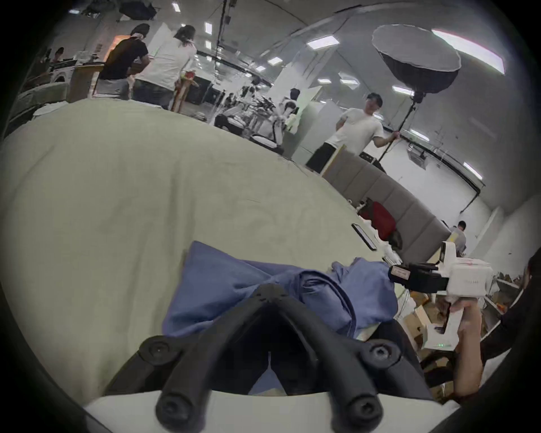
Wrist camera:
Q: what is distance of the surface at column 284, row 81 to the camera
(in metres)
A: Approximately 4.308 m.
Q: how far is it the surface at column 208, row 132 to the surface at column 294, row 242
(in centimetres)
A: Approximately 67.8 cm.
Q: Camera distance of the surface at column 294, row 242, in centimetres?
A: Approximately 31.3 cm.
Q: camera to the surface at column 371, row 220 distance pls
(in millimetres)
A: Approximately 832 mm.
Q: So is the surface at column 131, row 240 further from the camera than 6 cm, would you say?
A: Yes.
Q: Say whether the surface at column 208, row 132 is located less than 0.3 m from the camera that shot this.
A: No.
